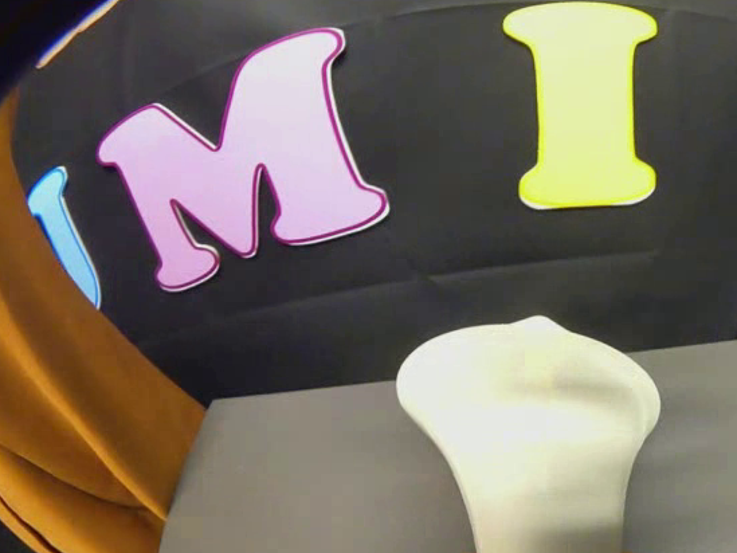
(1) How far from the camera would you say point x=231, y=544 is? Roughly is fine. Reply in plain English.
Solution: In this image, the depth of point x=231, y=544 is roughly 0.18 meters.
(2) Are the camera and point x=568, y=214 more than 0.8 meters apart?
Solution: No.
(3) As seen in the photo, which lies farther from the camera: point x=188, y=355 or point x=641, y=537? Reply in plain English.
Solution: Comparing how far point x=188, y=355 and point x=641, y=537 are from the camera, the farther is point x=188, y=355.
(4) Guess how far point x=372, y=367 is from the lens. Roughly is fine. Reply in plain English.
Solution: Point x=372, y=367 appears at a camera distance of 0.68 meters.
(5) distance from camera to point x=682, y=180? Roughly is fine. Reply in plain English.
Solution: The distance from the camera to point x=682, y=180 comes out to 0.46 meters.
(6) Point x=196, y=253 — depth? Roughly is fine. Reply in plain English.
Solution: Seen from the camera, point x=196, y=253 lies at a depth of 0.60 meters.
